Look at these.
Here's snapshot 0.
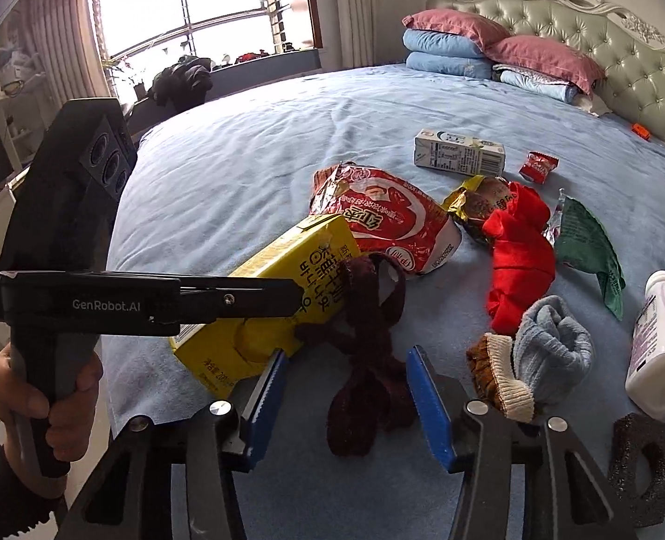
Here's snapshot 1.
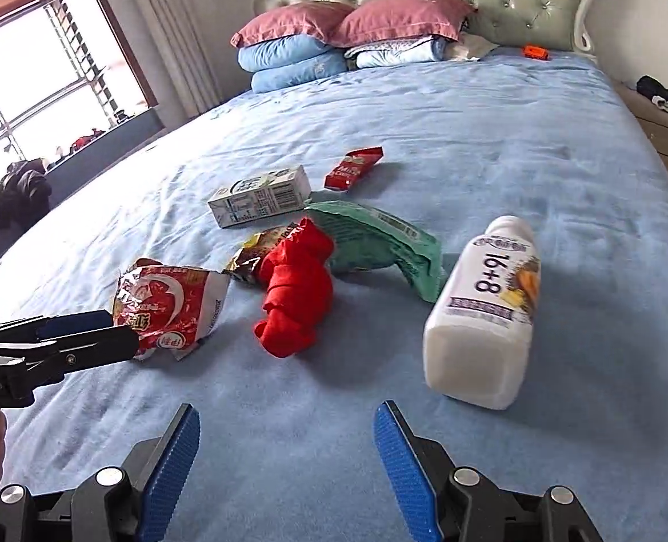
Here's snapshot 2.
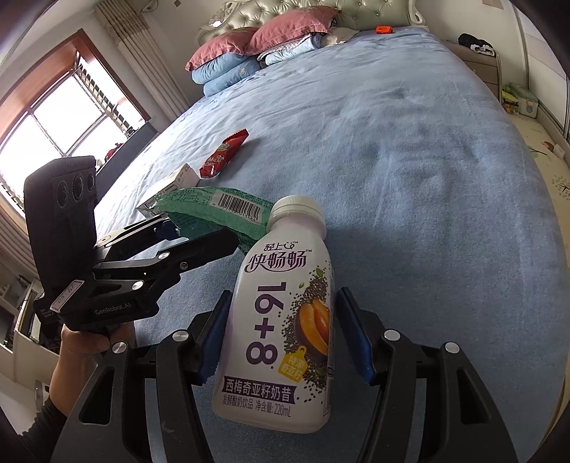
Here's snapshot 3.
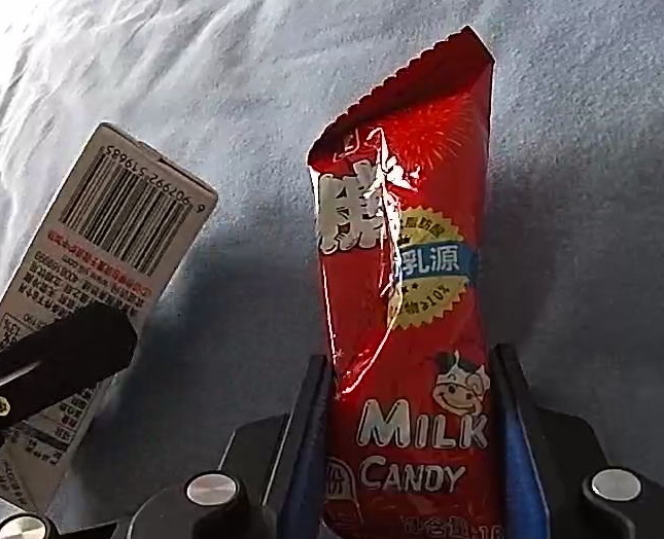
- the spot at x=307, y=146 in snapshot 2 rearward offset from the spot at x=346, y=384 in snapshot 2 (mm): 145
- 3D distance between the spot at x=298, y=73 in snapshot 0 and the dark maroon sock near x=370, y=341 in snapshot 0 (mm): 2184
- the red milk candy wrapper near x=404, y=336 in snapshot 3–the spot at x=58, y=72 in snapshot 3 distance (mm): 409
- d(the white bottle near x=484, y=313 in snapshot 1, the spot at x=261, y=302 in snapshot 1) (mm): 173
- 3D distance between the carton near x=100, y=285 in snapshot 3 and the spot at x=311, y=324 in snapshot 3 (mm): 55
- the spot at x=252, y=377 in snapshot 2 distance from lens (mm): 70
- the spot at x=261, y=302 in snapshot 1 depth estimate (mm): 264
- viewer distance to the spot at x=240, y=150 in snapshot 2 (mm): 313
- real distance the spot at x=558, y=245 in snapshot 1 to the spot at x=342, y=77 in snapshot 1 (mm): 1326
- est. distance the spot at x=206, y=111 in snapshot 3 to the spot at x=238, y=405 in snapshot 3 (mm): 132
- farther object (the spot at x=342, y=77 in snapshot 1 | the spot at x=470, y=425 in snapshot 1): spot at x=342, y=77 in snapshot 1
